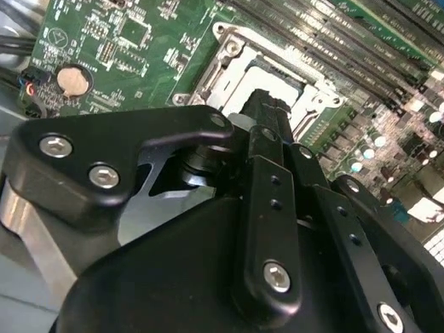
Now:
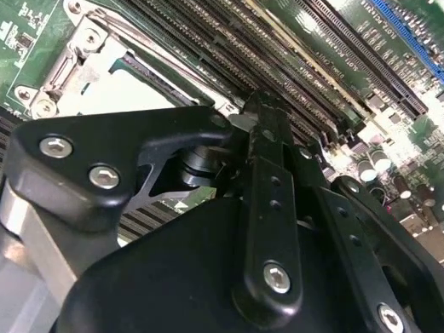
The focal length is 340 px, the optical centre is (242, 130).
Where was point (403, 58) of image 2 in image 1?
out of view
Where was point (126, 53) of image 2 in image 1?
[256, 55]
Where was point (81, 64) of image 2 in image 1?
[224, 68]
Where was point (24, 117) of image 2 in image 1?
hidden
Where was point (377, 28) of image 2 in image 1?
[425, 7]
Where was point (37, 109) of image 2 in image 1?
hidden
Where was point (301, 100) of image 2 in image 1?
[377, 68]
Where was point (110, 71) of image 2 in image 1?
[245, 70]
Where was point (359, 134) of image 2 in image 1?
[426, 84]
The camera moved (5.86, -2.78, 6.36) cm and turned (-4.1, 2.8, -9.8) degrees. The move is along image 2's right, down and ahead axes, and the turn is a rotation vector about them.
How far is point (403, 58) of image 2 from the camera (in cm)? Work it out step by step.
Match in image 1: out of view, so can't triangulate
Depth ≈ 15.1 cm
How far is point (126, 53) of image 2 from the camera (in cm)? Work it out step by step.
Match in image 1: (256, 55)
Lens distortion: small
Without the rotation = (256, 55) rotated by (4.1, -2.8, 9.8) degrees = (254, 31)
Shift in x = 254 − 126 = 128 px
Pixels from centre = 254 − 242 = 12 px
Depth = (focal length × move right − pixels from centre × move ahead) ÷ shift = (340 × 5.86 − 12 × 6.36) ÷ 128 = (1992.4 − 76.32) ÷ 128 = 1916.08 ÷ 128 = 15.0 cm
